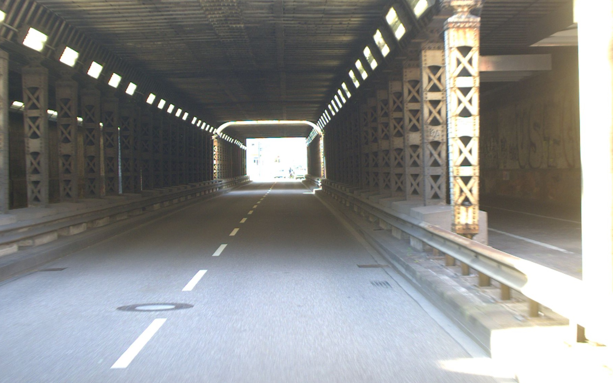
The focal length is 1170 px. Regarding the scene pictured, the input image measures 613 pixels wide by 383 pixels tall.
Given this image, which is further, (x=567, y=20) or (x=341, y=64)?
(x=341, y=64)

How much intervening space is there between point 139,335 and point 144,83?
2555 cm

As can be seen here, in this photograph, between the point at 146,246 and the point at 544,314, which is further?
the point at 146,246

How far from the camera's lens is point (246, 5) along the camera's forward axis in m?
22.9

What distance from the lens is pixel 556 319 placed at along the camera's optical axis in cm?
1047

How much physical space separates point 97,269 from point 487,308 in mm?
9385

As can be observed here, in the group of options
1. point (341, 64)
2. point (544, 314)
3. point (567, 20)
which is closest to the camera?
point (544, 314)

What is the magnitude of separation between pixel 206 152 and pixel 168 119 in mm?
19098

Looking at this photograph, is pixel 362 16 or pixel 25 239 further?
pixel 362 16

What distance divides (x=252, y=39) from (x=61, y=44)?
5.84 m

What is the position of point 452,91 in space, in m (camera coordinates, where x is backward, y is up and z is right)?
(-20.63, 1.76, 2.58)

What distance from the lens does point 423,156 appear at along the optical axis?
24.1 metres

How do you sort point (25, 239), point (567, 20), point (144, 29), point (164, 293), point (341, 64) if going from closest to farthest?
point (164, 293) < point (25, 239) < point (567, 20) < point (144, 29) < point (341, 64)

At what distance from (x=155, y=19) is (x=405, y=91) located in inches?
251

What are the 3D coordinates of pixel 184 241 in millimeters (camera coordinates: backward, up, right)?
(-25618, -1101, -2679)

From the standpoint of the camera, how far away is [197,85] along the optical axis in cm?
4416

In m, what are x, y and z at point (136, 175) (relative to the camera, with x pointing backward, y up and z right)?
(-37.93, 0.52, -5.52)

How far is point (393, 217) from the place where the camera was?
83.3ft

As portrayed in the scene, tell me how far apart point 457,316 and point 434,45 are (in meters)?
9.10

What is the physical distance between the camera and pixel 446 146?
68.0 ft

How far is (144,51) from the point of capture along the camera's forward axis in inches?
1221

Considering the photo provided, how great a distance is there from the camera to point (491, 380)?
343 inches

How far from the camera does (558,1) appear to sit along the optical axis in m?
22.5
